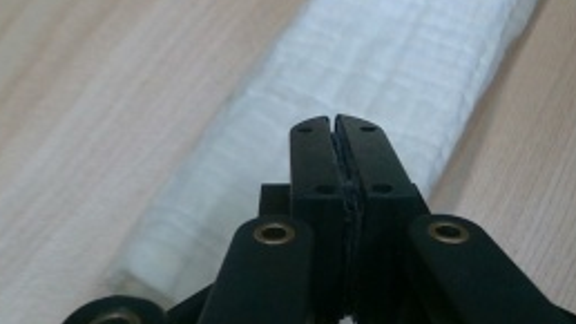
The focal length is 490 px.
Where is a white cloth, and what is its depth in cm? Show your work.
Position in the image: (387, 52)
Opposite edges: (280, 38), (443, 164)
Span in the image = √((443 - 280)² + (164 - 38)²) = 206 px
Actual span ≈ 7.6 cm
Distance = focal length × actual span / span in the image = 490 × 7.6 / 206 = 18.1 cm
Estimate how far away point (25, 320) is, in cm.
13.7
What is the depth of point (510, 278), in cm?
6.5
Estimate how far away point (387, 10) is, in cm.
19.4
